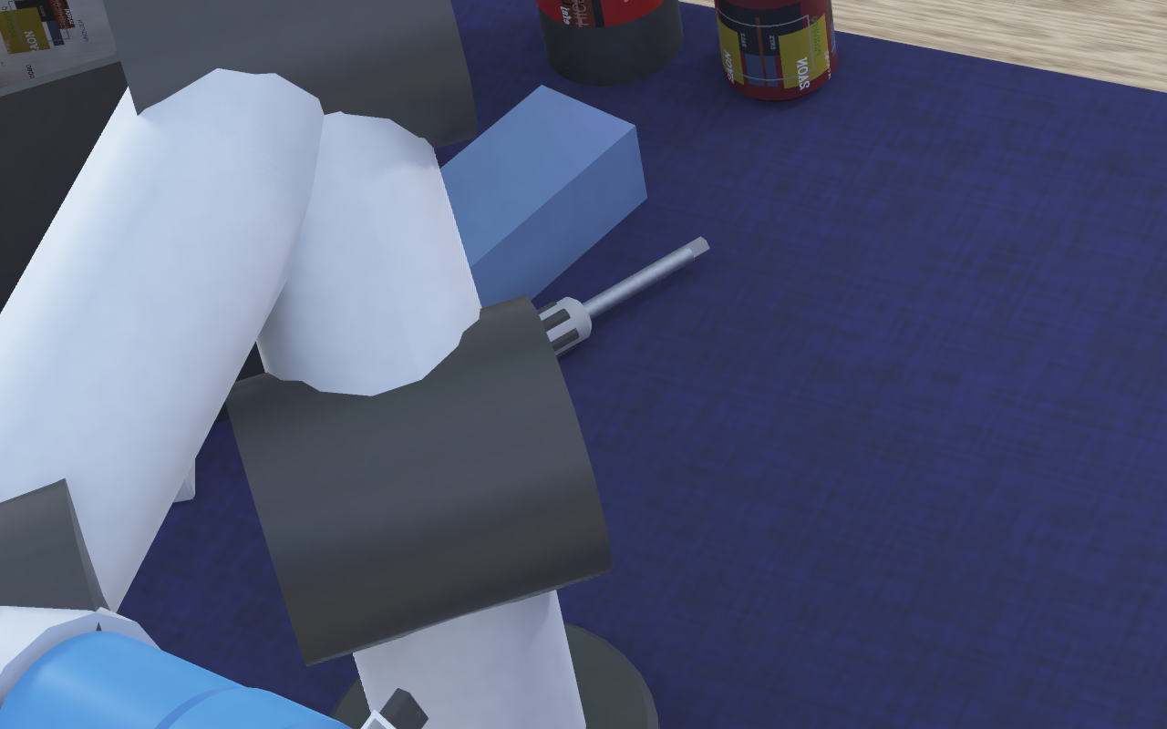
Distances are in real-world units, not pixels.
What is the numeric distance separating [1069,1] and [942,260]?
1182 millimetres

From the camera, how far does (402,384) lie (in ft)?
3.366

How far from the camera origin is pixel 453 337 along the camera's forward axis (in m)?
1.037

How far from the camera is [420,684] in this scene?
1085 mm

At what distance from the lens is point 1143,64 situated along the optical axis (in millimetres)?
2440

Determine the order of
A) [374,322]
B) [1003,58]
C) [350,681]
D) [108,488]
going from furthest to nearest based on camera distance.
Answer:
[1003,58], [350,681], [374,322], [108,488]

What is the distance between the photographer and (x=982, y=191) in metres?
1.427

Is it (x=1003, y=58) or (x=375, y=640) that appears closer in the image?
(x=375, y=640)

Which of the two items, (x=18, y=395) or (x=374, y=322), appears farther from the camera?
(x=374, y=322)

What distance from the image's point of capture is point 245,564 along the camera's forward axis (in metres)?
1.313

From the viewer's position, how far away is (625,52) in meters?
1.516

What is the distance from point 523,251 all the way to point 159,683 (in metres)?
0.563

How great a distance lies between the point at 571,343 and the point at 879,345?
148mm

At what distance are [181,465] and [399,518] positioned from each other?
81 millimetres

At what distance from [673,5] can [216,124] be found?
56.1 cm

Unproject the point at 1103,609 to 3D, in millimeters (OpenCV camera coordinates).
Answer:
(223, 105, 1222)

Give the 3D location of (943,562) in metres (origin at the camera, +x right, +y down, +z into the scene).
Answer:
(0.158, 0.087, 1.254)

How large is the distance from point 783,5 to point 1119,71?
3.450ft

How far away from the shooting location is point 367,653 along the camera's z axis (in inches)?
42.91

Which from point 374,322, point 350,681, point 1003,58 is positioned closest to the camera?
point 374,322

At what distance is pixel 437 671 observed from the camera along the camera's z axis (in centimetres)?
107.8

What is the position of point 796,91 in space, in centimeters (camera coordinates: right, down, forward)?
(11.1, -14.3, 149.0)
